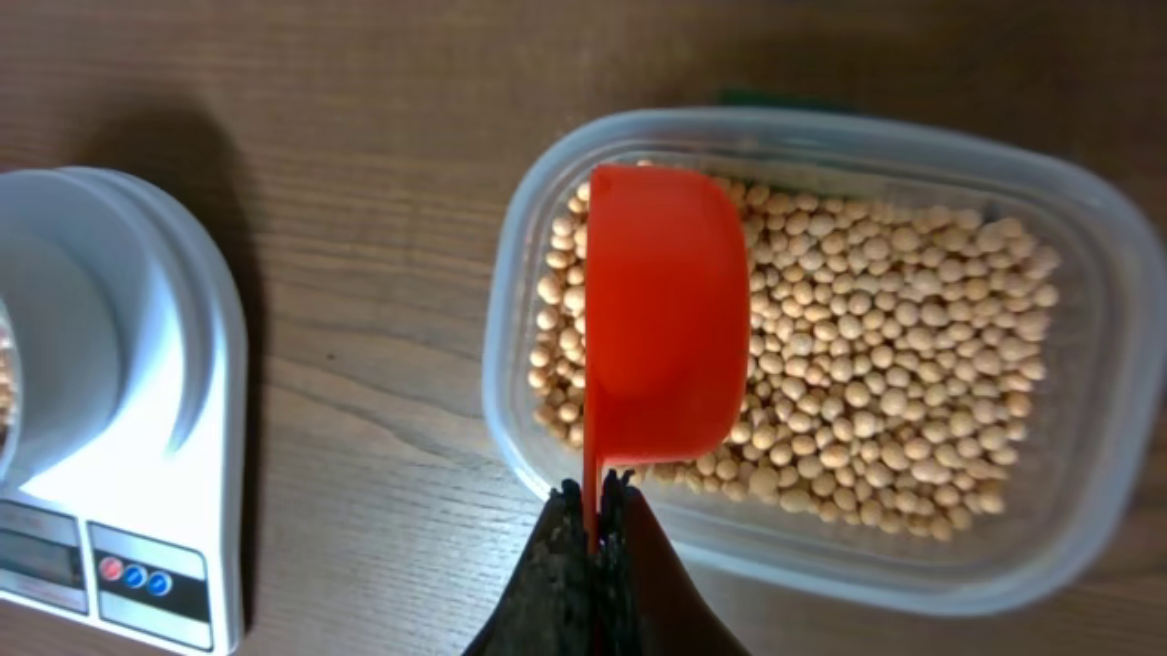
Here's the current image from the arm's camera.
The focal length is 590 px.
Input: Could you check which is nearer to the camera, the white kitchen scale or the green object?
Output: the green object
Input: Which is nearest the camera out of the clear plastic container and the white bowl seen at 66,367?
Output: the clear plastic container
